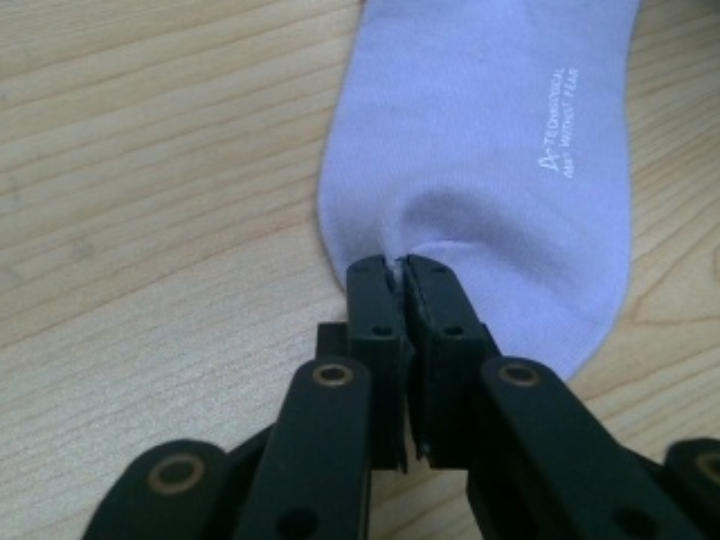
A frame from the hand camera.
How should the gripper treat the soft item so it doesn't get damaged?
Pinch gently and avoid snagging or overstretching it.
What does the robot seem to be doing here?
The gripper seems to be pinching a light purple-blue sock to pick it up or move it.
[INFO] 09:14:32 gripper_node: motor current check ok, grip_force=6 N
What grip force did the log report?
The log reported a grip force of 6 N.
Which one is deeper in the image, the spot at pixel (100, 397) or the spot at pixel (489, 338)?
spot at pixel (100, 397)
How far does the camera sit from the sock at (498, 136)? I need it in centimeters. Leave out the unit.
12.1
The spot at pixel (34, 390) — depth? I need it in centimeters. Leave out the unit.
10.1
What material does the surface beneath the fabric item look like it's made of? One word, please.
Wood
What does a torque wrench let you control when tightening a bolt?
How much torque is applied
